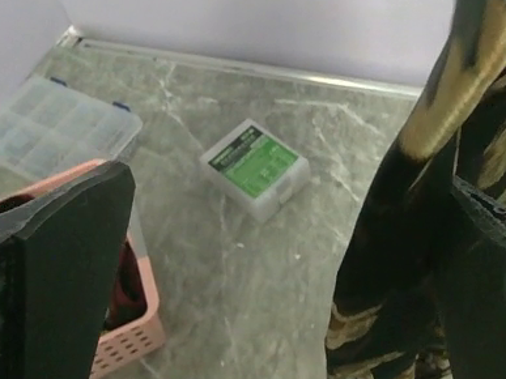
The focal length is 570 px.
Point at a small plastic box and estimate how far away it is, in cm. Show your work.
Location: (253, 165)
Endpoints: (222, 139), (291, 198)
Size in the image = √((291 − 222)² + (198 − 139)²) = 91 px
Actual size ≈ 11.0 cm
Distance = focal length × actual size ÷ size in the image = 570 × 11.0 ÷ 91 = 68.9 cm
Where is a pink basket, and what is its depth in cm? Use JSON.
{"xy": [124, 344], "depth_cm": 52.9}
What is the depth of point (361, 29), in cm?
77.3
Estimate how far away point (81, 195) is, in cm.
11.3
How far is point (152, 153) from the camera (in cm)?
74.1
